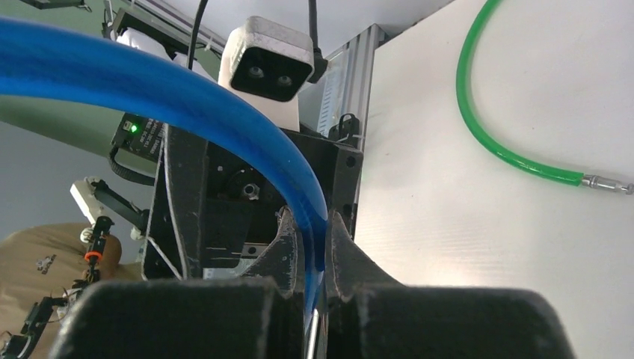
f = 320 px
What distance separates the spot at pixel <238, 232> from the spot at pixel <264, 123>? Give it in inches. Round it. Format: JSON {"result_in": 5}
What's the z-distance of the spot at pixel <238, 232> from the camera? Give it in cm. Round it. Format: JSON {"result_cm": 21}
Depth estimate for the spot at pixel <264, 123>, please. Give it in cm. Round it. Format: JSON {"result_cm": 9}
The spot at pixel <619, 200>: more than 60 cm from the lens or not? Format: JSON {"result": false}
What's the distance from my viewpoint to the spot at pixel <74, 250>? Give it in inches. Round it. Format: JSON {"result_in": 35}
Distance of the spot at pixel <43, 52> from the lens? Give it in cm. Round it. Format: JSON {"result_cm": 6}
